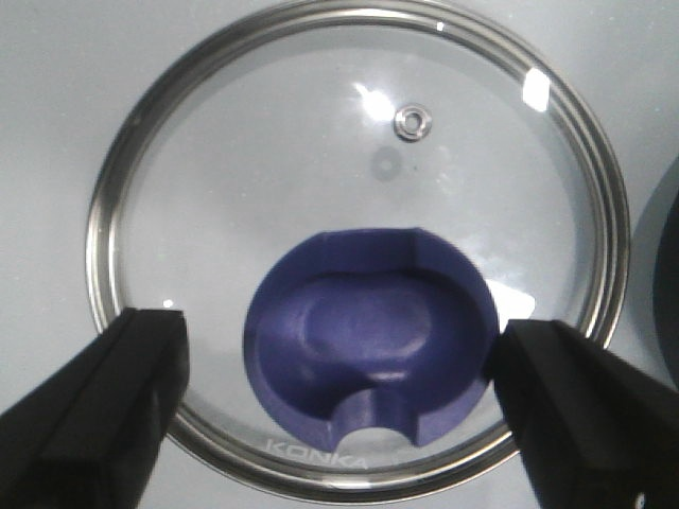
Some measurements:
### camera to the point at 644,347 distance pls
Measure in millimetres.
around 188 millimeters

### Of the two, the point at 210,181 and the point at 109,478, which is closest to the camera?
the point at 109,478

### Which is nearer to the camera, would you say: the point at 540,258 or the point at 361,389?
the point at 361,389

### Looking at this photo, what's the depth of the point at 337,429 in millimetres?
around 128 millimeters

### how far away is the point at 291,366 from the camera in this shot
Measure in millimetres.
around 126 millimeters

